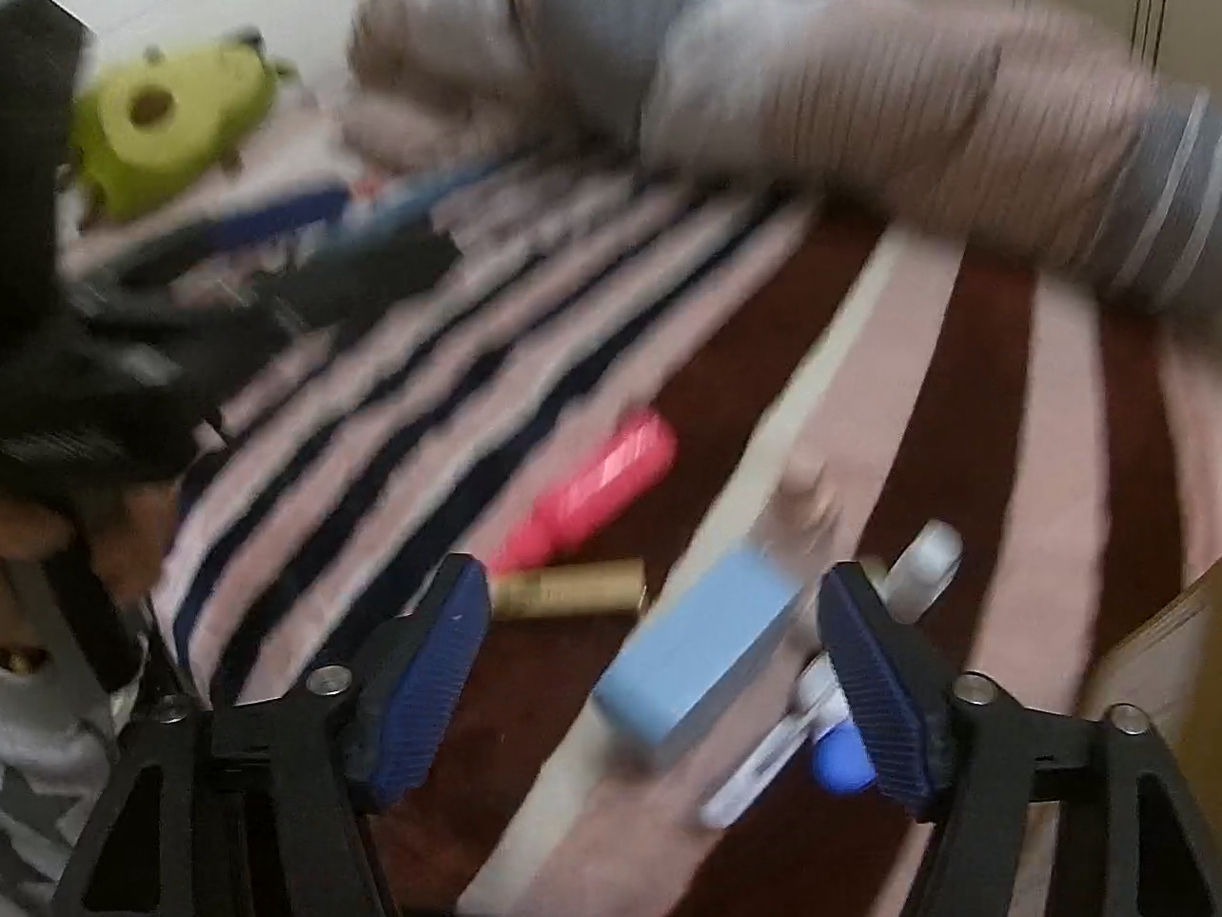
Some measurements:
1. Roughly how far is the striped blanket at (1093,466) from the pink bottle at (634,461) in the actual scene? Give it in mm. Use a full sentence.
The estimated distance from the pink bottle at (634,461) to the striped blanket at (1093,466) is 286 mm.
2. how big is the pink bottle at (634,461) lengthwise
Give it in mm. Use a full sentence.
The estimated length of the pink bottle at (634,461) is 115 mm.
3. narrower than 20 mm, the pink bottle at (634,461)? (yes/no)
No.
